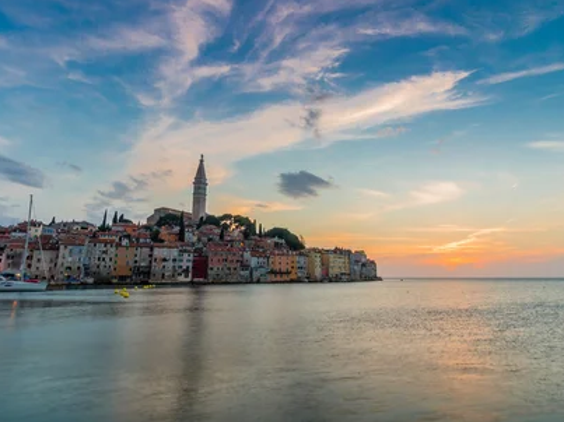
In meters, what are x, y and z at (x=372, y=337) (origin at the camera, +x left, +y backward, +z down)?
(-5.78, -31.37, 8.06)

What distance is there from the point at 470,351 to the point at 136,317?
2873 cm

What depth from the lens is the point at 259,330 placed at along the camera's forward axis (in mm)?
34961

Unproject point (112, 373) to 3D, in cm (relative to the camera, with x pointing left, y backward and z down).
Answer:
(662, -1972, 640)

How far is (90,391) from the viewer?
16675 mm

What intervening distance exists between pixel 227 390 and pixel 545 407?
10000 mm

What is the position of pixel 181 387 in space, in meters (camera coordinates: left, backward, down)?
(3.48, -17.39, 6.15)

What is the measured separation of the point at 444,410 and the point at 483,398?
222 centimetres

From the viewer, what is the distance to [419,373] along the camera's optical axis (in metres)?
19.9

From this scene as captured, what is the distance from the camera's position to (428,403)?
15.4m

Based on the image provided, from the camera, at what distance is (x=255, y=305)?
60.9 metres

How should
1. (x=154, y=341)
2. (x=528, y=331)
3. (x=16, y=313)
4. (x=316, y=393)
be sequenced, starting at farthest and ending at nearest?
(x=16, y=313), (x=528, y=331), (x=154, y=341), (x=316, y=393)

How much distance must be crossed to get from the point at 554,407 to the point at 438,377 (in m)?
4.87

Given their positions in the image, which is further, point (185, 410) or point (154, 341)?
point (154, 341)

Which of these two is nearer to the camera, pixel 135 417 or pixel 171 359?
pixel 135 417

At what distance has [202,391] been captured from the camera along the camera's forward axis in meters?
16.7

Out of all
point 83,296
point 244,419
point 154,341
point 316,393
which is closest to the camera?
point 244,419

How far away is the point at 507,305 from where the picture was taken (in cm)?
6792

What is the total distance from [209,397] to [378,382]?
6.32 metres

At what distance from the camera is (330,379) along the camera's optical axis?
1865cm

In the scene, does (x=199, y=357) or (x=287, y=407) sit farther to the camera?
(x=199, y=357)

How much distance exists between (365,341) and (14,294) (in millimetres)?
71566

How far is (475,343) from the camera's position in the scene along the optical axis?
29.6 m
